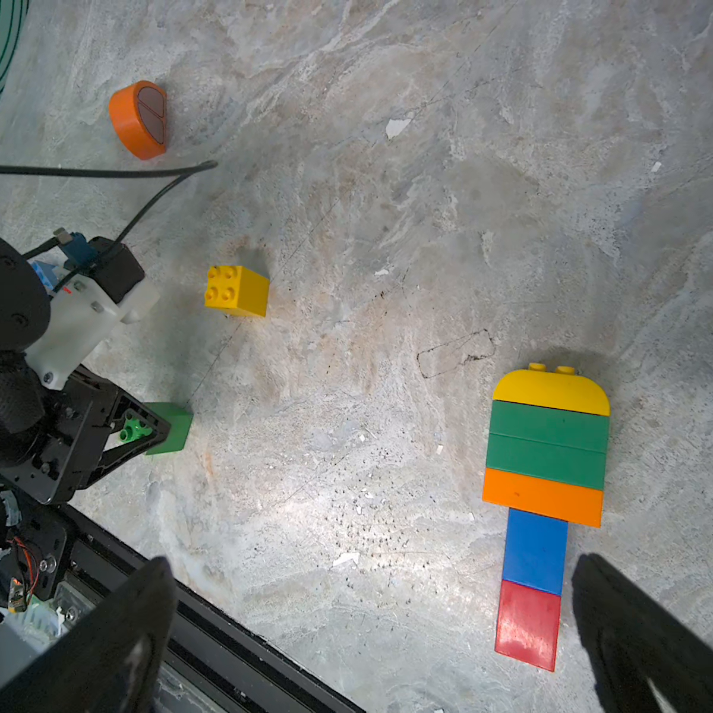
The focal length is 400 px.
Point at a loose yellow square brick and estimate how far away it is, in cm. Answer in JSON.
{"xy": [236, 290], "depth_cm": 31.9}
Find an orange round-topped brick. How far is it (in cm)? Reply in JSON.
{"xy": [138, 120], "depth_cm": 38.5}
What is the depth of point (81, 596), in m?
0.372
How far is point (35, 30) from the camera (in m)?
0.511
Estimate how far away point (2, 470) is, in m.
0.235
